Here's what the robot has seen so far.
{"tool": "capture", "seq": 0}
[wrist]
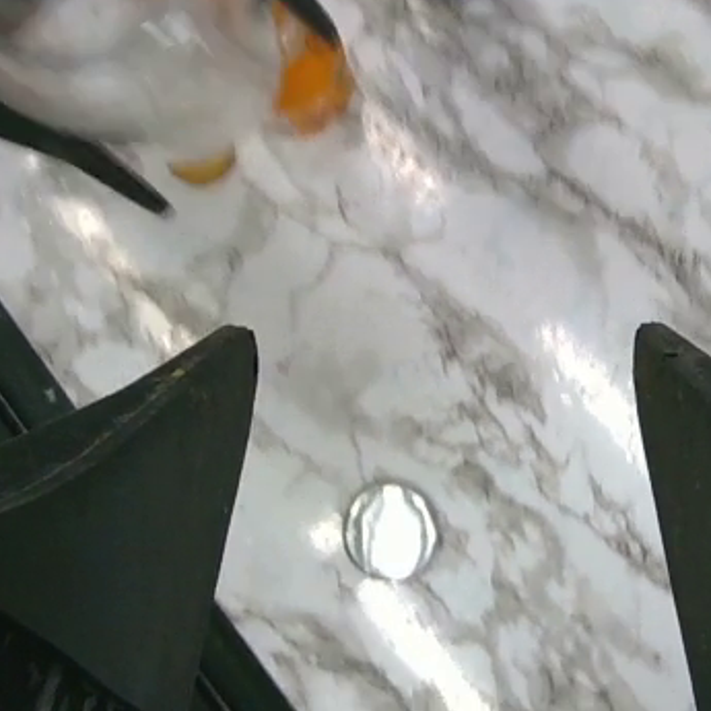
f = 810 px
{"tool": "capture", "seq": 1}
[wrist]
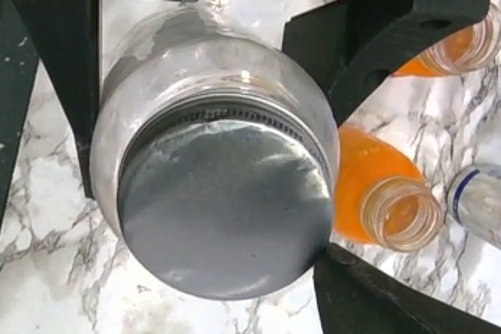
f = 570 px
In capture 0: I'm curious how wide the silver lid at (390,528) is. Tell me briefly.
Best guess: 5 cm.
